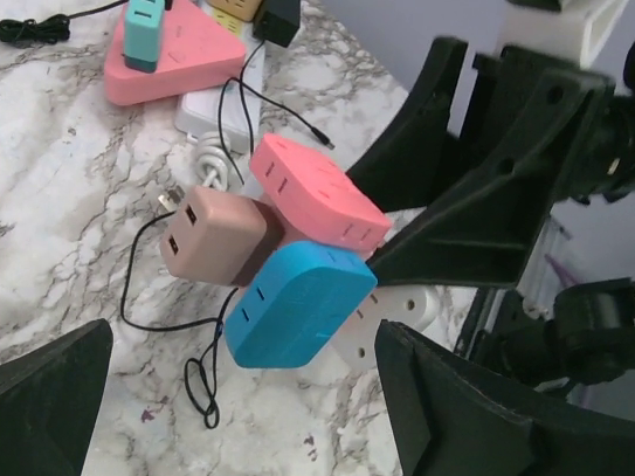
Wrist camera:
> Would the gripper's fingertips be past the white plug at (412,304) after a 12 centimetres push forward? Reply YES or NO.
YES
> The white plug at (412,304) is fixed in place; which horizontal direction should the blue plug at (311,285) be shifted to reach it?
Right
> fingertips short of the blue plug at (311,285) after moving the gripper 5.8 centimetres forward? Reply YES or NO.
NO
